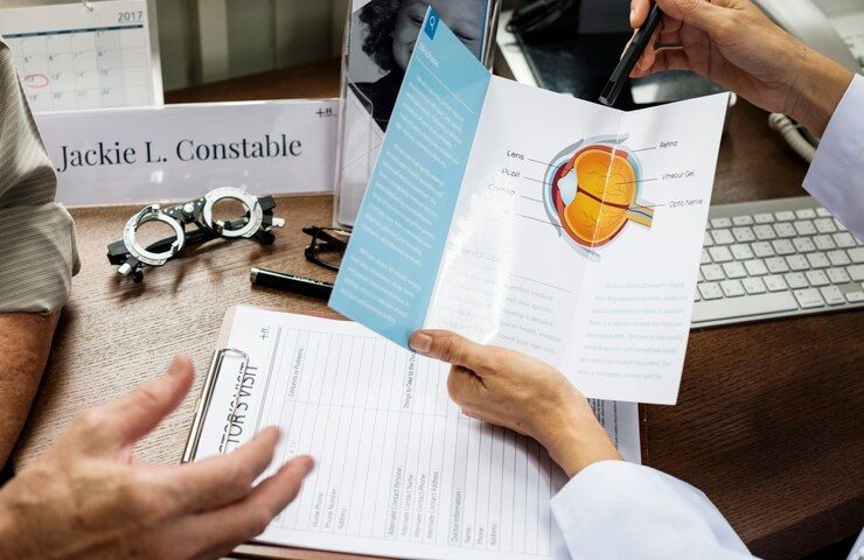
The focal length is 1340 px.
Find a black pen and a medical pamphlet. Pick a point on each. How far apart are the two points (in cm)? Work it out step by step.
Black pen: at (291, 284), depth ≈ 115.3 cm
Medical pamphlet: at (537, 223), depth ≈ 106.7 cm
Offset across the image ≈ 21.0 cm
Depth offset = 115.3 - 106.7 = 8.6 cm
Straight-line distance = sqrt(offset across the image^2 + depth offset^2) = sqrt(21.0^2 + 8.6^2) = 22.7 cm
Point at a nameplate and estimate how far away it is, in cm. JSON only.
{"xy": [190, 151], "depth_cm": 121.3}
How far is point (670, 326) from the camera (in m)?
1.04
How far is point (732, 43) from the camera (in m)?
1.18
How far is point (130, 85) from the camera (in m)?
1.21
